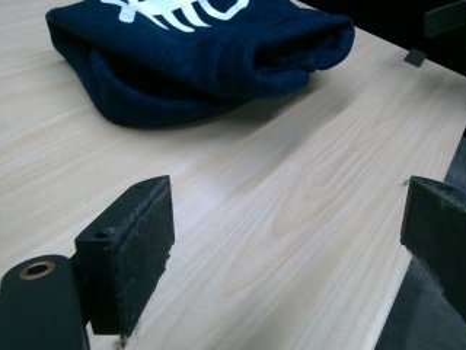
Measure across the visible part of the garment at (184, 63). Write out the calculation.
Actual span ≈ 20.2 cm
Edges: (70, 63), (337, 63)
Span in the image = 337 - 70 = 267 px
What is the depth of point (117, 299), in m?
0.07
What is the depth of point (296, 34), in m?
0.24
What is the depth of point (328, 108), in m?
0.28
